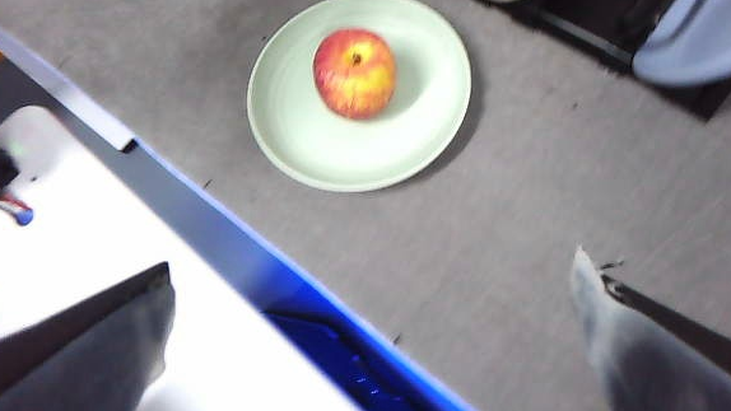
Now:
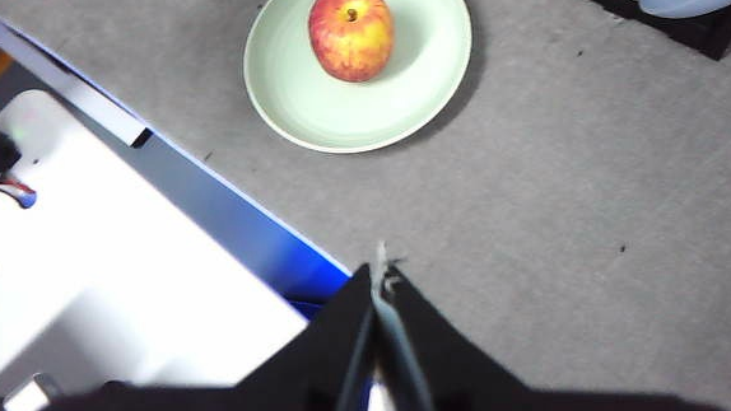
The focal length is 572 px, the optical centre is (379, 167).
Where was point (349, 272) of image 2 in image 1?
[344, 308]
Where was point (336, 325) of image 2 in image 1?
on the gripper
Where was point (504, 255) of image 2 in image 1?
[496, 299]
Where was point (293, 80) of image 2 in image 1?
[295, 114]
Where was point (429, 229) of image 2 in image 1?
[424, 270]
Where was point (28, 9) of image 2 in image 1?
[30, 24]
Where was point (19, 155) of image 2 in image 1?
[17, 172]
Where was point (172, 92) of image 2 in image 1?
[173, 117]
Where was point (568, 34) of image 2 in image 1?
[564, 87]
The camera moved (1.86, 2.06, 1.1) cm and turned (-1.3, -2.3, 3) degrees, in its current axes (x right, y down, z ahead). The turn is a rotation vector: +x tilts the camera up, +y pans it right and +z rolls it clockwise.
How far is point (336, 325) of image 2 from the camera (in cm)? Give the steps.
Same point in image 1: it moves with the camera, so can't triangulate
Depth by eye ≈ 9.8 cm
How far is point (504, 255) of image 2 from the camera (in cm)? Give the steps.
Same point in image 1: (496, 299)
Lens distortion: small
Corrected for the turn = (496, 299) rotated by (1.3, 2.3, -3) degrees = (526, 280)
Disparity in y = 280 - 255 = 25 px
Pixels from centre = 280 - 167 = 113 px
Depth = (focal length * move down - pixels from centre * move ahead) / disparity = (572 * 2.06 - 113 * 1.1) / 25 = (1178.32 - 124.3) / 25 = 1054.02 / 25 = 42.2 cm
